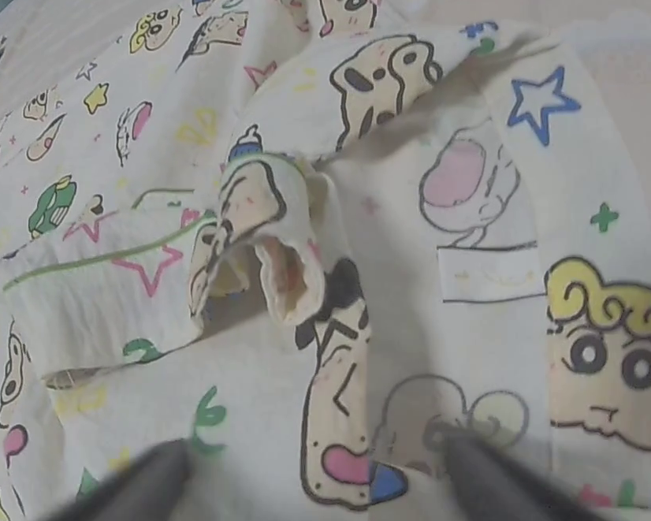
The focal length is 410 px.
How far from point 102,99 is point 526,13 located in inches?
10.57

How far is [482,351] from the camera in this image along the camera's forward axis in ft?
0.332

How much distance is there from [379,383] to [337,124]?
8.4 centimetres

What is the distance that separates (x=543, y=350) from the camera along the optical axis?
95 millimetres

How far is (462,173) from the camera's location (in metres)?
0.131

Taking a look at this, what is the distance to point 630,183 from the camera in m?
0.093

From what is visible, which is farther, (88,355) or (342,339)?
(88,355)

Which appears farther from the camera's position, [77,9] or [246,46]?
[77,9]

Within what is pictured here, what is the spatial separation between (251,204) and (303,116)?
53 millimetres

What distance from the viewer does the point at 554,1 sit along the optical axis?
0.134 metres

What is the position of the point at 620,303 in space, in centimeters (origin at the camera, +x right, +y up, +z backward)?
(7.2, -1.1, -8.8)

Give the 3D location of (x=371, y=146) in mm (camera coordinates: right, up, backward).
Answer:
(17, 41, -143)

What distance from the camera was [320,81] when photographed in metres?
0.143

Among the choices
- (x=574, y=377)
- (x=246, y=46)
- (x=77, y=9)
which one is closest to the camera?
(x=574, y=377)

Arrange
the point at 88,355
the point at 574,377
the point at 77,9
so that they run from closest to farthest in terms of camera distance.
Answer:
the point at 574,377, the point at 88,355, the point at 77,9

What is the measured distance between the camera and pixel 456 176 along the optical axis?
13.2 cm

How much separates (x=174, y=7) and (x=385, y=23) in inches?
6.95

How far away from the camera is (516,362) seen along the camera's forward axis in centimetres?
9.7

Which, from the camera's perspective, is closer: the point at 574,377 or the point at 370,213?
the point at 574,377

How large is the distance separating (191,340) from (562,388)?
105 mm

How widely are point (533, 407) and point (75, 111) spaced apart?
1.074 feet

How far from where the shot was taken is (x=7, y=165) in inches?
10.84

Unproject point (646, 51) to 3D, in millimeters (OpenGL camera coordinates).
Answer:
(114, 71, -111)
